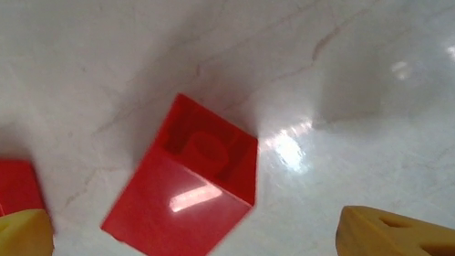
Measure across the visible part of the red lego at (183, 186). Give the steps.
Real span: about 3.1 cm
Edges: (141, 162), (240, 220)
Apparent span = sqrt((240 - 141)^2 + (220 - 162)^2) = 115 px
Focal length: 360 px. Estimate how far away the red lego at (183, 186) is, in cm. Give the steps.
Distance from the camera = focal length * real span / apparent span = 360 * 3.1 / 115 = 9.7 cm
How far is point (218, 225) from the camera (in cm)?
9.9
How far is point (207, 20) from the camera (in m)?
0.11
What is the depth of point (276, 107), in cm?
11.4
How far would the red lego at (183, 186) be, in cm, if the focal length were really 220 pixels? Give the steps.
Distance from the camera = focal length * real span / apparent span = 220 * 3.1 / 115 = 5.9 cm
